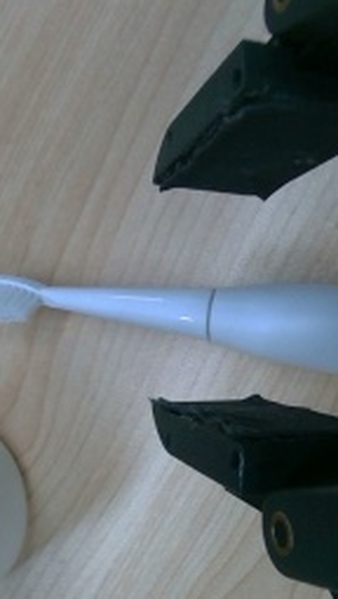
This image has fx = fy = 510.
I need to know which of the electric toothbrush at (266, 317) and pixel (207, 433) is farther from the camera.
electric toothbrush at (266, 317)
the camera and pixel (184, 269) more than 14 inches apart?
no
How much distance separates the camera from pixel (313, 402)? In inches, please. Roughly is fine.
6
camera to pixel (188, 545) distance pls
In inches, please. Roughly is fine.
6
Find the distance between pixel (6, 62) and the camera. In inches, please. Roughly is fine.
7
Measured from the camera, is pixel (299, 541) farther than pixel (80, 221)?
no
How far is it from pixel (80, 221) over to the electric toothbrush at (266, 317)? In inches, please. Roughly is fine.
3
